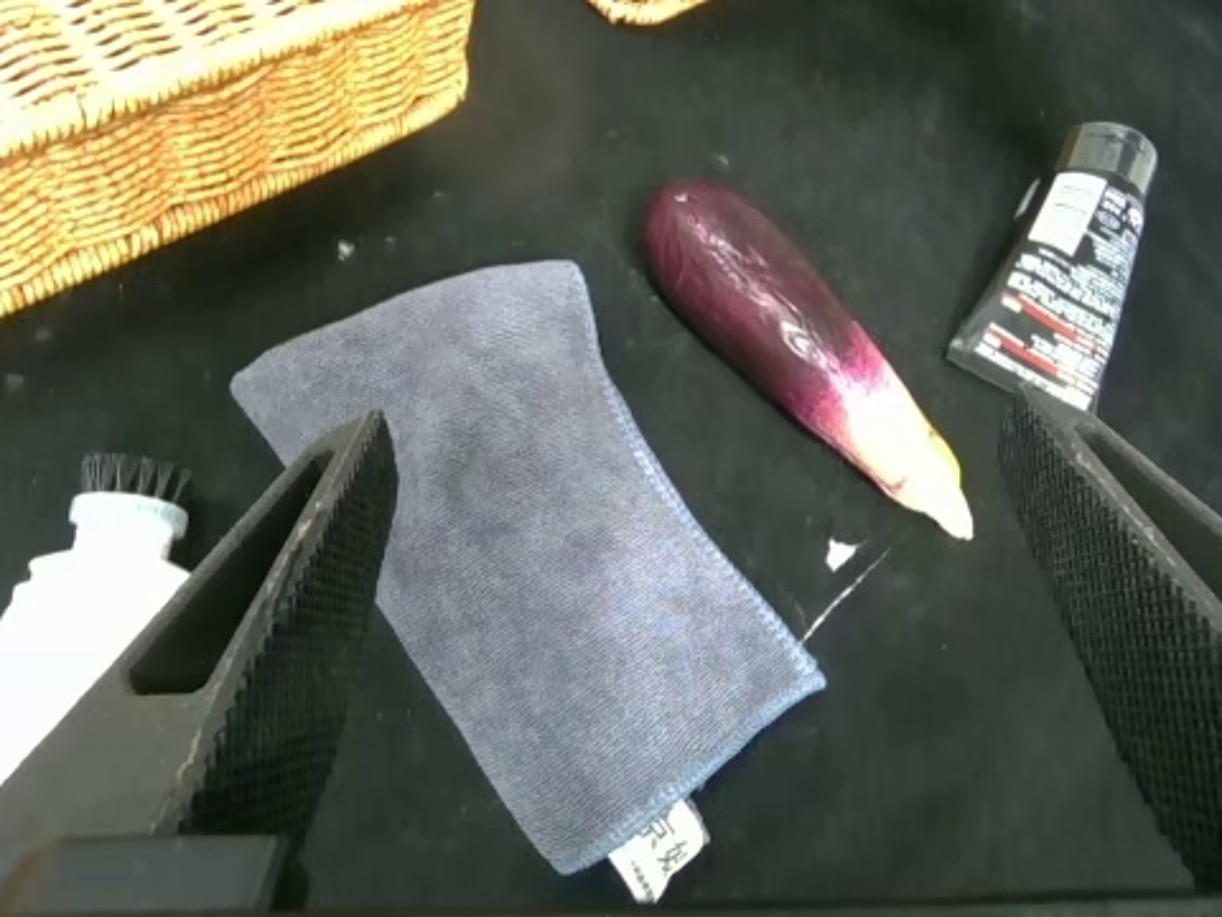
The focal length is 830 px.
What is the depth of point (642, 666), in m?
0.239
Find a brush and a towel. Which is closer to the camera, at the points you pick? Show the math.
Brush: at (49, 666), depth ~ 18.8 cm
Towel: at (520, 561), depth ~ 23.8 cm
Compare the depths: 18.8 < 23.8
Closer to the camera: brush
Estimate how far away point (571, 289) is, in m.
0.282
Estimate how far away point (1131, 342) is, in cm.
38.5
